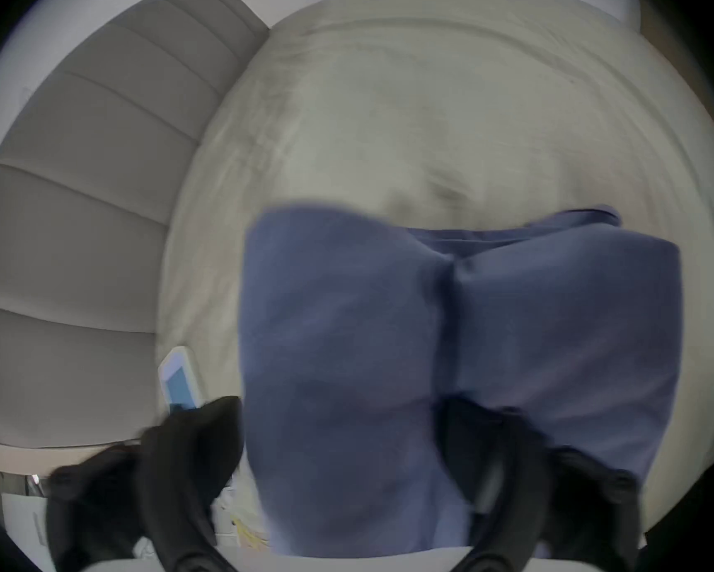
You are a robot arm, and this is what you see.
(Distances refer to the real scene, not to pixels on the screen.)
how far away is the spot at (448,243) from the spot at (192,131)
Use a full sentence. The distance from the spot at (192,131) to the spot at (448,243) is 43.6 cm.
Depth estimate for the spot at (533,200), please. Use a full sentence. The spot at (533,200) lies at roughly 10.8 cm from the camera.
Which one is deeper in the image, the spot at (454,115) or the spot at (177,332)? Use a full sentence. Ranking the spot at (177,332) and the spot at (454,115) by depth, the farther comes out as the spot at (177,332).
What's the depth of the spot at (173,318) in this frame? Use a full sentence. Looking through the camera, the spot at (173,318) is about 22.2 cm away.
